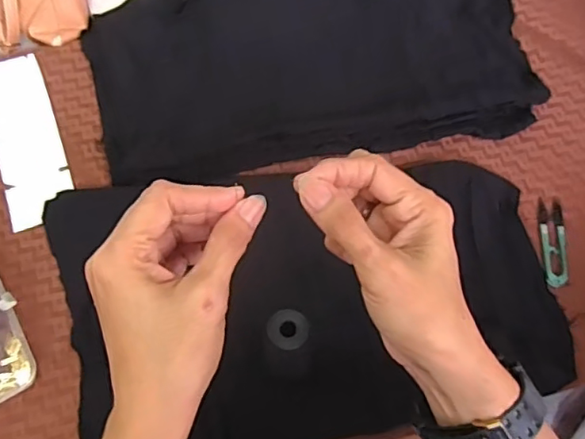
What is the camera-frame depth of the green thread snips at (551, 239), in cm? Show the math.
Edge pixels: (552, 201), (560, 289)
True size across the view ≈ 9.1 cm
Apparent size = √((560 − 552)² + (289 − 201)²) = 88 px
Focal length ≈ 560 px
Depth = focal length × true size ÷ apparent size = 560 × 9.1 ÷ 88 = 57.9 cm
